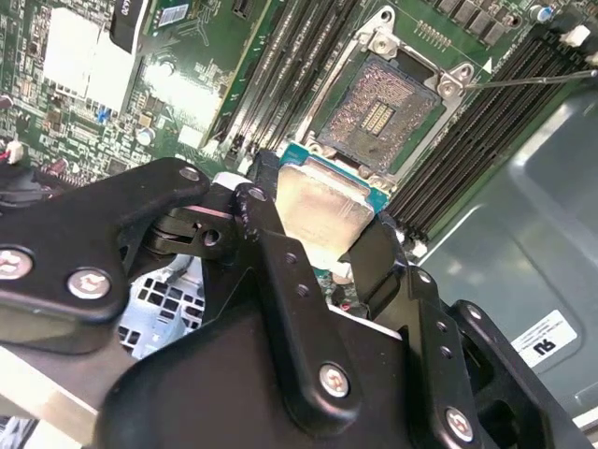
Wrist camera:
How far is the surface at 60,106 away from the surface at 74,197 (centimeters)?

19.0 centimeters

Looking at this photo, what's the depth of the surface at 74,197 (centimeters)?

7.5 centimeters

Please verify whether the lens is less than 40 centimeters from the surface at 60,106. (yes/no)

Yes

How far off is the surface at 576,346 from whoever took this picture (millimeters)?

158 millimeters

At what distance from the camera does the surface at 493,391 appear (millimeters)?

96 millimeters

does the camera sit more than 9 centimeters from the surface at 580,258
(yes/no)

Yes

